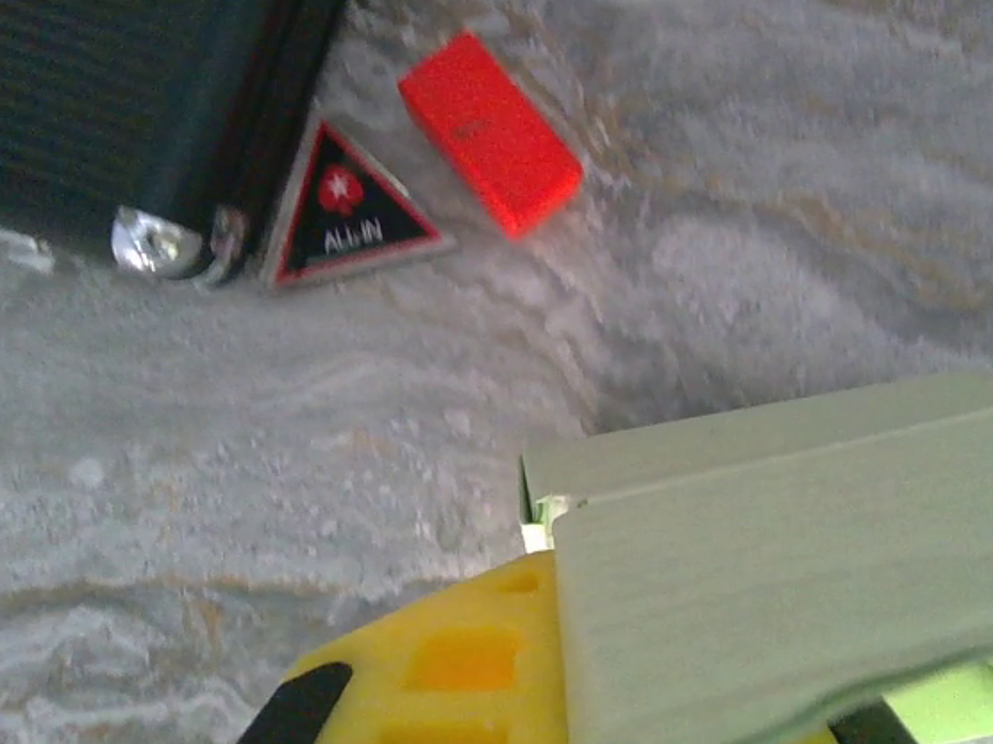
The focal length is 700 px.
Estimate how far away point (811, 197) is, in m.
0.26
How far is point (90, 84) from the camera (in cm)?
17.9
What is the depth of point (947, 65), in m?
0.27
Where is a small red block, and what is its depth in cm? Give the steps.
Position in the image: (463, 99)
Edge pixels: (430, 57), (553, 210)
Size in the image = √((553 - 430)² + (210 - 57)²) = 196 px
True size ≈ 6.2 cm
Depth = focal length · true size / size in the image = 700 · 6.2 / 196 = 22.1 cm
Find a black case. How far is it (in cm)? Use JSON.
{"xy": [156, 31], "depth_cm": 18.1}
